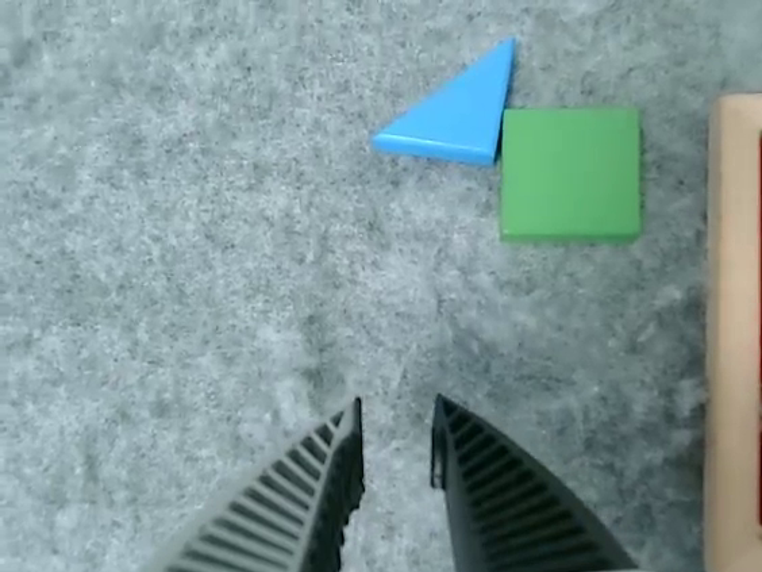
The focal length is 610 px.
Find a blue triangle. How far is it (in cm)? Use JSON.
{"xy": [454, 125], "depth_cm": 14.3}
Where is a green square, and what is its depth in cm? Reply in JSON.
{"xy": [569, 158], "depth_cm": 13.9}
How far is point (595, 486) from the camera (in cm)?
14.4
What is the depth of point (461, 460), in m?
0.11
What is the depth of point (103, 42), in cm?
15.7
